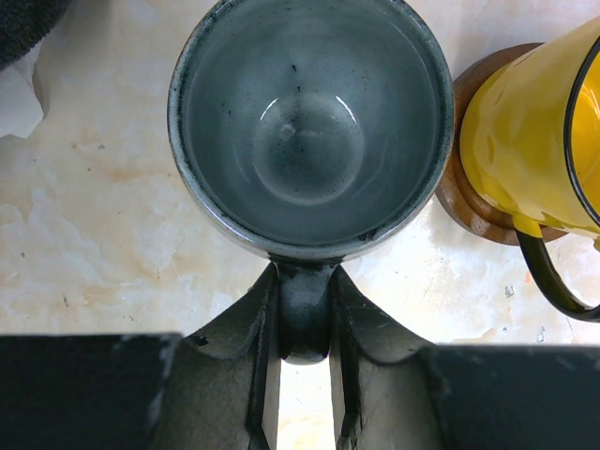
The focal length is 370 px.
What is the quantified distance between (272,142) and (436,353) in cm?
10.7

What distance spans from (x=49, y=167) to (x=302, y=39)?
163 mm

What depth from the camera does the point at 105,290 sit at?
210 mm

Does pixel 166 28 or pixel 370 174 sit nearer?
pixel 370 174

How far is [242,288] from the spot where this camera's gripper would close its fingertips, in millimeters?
77

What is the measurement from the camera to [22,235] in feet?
0.664

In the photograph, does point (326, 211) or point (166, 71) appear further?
point (166, 71)

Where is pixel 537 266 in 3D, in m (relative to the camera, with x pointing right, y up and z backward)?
(0.112, -0.020, -0.175)

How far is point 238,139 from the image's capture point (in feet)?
0.405

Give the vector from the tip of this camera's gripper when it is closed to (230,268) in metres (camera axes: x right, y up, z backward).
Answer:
(-0.044, -0.006, -0.062)

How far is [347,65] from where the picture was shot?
119mm

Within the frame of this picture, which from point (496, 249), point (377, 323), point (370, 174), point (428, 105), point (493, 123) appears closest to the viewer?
point (377, 323)

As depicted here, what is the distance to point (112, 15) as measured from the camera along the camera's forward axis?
0.186m

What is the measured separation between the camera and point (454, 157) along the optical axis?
0.197 metres

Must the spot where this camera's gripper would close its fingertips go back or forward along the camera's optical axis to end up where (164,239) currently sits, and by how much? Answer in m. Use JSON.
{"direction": "forward", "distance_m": 0.058}

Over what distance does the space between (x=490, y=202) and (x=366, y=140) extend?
0.333ft

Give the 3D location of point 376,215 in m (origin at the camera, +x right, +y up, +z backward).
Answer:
(0.023, 0.003, -0.116)

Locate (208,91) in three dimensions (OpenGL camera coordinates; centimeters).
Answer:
(-2.9, 4.0, -10.8)

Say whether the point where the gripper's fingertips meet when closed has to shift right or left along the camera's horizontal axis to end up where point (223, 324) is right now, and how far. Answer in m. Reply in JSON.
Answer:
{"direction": "left", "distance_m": 0.020}

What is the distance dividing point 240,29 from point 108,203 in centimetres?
13.9

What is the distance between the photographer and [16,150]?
195mm

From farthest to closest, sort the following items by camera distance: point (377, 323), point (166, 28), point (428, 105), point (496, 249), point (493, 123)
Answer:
point (496, 249), point (166, 28), point (493, 123), point (428, 105), point (377, 323)

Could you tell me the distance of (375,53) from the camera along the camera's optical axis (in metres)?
0.113

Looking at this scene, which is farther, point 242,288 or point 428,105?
point 242,288

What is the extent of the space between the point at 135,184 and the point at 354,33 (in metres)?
0.146

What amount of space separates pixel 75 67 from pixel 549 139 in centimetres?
22.0

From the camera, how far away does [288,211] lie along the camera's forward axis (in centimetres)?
12.7
